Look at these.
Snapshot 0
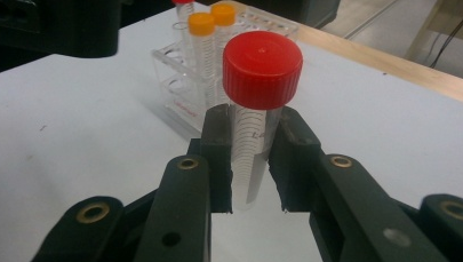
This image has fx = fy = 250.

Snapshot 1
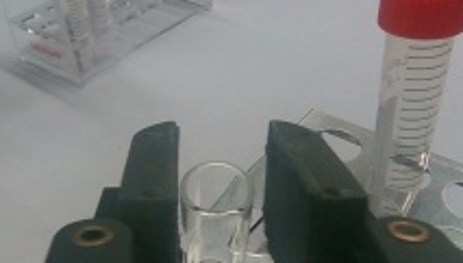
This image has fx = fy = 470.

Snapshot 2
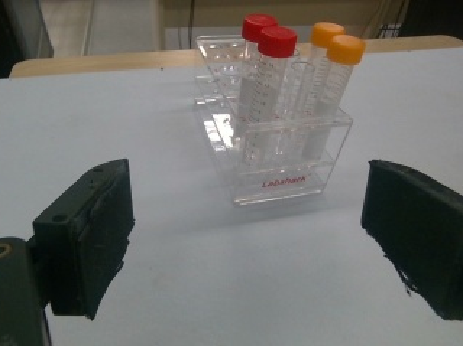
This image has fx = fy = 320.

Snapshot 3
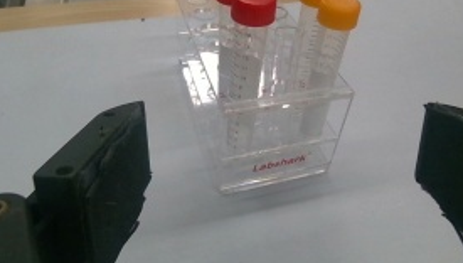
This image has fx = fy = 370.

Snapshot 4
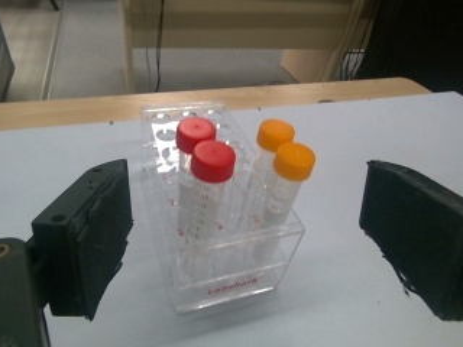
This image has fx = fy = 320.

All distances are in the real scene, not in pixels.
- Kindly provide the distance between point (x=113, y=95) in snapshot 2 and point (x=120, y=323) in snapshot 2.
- ~257 millimeters
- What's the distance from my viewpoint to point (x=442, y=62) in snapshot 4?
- ~1225 millimeters
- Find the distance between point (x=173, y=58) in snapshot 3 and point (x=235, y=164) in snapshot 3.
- ~166 millimeters
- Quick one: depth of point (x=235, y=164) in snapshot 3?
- ~225 millimeters
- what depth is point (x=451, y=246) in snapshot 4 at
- ~71 millimeters
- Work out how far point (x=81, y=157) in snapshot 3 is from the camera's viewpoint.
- ~69 millimeters
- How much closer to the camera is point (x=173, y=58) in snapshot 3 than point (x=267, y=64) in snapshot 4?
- 2030 millimeters
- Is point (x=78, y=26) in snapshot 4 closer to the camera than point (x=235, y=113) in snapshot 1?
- no
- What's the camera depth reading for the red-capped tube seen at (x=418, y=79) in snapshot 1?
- ~131 millimeters
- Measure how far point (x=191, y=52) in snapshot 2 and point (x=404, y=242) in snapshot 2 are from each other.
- ~479 millimeters
